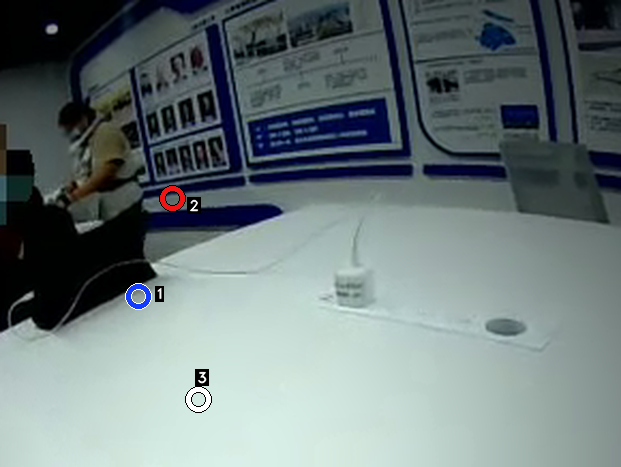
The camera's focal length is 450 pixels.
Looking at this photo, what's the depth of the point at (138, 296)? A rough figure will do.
Approx. 667 millimetres
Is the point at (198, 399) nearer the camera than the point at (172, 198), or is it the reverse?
The point at (198, 399)
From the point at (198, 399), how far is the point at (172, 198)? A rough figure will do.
Approx. 3507 millimetres
